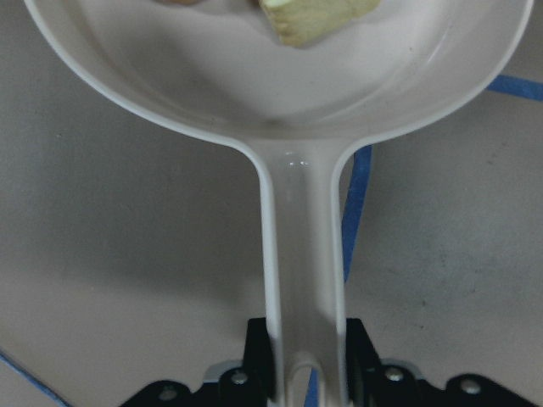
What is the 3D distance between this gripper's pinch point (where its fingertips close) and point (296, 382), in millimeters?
42

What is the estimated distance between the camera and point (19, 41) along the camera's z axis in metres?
0.20

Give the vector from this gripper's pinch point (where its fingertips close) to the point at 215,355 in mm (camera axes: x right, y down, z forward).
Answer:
(-46, 30, 67)

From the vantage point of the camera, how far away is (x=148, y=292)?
0.22 metres

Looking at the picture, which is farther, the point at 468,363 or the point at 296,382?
the point at 468,363

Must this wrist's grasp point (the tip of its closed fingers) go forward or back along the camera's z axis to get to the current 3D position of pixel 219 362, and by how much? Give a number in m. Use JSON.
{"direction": "forward", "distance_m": 0.068}

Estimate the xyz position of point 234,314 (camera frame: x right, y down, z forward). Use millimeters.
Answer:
(-22, 63, 225)

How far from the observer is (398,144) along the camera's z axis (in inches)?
8.64

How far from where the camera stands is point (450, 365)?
237 millimetres

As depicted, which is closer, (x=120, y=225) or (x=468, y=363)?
(x=120, y=225)

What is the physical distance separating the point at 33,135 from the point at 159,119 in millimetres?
96

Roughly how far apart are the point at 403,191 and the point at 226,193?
0.10 metres

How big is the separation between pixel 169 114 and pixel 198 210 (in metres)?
0.06

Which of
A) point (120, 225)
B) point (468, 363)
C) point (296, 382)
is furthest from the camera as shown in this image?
point (468, 363)

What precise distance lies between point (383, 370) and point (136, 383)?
167 millimetres

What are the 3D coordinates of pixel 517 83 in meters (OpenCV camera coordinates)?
(0.136, -0.068, 0.219)

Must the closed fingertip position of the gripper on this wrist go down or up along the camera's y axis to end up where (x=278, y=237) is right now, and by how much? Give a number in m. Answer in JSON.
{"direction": "up", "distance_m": 0.045}

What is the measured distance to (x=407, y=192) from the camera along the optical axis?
0.22 metres

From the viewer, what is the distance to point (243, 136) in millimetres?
182

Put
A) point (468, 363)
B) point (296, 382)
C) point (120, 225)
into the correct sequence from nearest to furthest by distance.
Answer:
point (296, 382)
point (120, 225)
point (468, 363)

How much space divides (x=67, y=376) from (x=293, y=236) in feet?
0.56

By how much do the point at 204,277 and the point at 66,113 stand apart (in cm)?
11.4

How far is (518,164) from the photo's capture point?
0.23 metres

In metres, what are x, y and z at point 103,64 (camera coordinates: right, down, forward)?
(-0.075, -0.062, 0.173)

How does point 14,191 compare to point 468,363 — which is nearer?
point 14,191

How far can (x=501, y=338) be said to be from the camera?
23.7cm

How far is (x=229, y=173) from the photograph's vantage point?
216mm
